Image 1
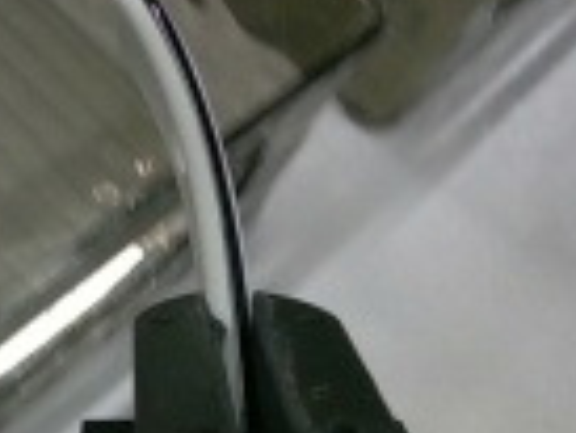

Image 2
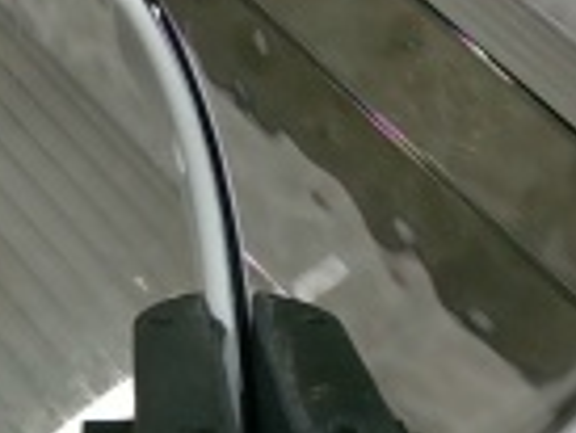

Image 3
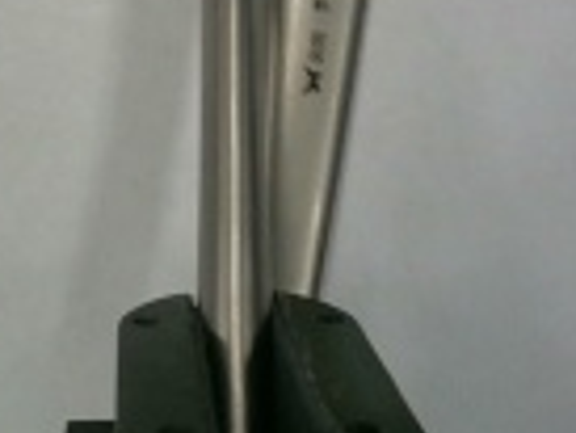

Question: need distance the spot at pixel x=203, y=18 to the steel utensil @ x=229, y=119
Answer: approx 16 millimeters

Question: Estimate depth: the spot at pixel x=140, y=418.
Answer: About 79 millimeters from the camera.

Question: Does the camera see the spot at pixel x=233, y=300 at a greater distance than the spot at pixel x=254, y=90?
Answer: No.

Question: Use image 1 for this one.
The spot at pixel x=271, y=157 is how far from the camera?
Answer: The spot at pixel x=271, y=157 sits about 211 millimeters away.

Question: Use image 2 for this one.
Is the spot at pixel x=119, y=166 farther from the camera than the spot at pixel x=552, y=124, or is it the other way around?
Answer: The spot at pixel x=119, y=166, it's more distant.

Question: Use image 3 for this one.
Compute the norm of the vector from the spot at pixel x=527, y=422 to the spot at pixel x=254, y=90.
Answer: My estimate is 59 millimeters.

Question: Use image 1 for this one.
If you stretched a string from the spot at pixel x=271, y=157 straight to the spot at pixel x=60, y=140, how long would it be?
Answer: Just about 68 millimeters.

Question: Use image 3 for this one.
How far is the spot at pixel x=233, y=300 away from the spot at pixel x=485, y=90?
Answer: Roughly 51 millimeters.

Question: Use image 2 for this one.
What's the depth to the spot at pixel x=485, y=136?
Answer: Looks like 260 millimeters.

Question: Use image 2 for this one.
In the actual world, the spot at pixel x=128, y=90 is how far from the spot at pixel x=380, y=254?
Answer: Somewhere around 101 millimeters.

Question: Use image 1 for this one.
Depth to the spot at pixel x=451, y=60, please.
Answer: 280 millimeters or so.

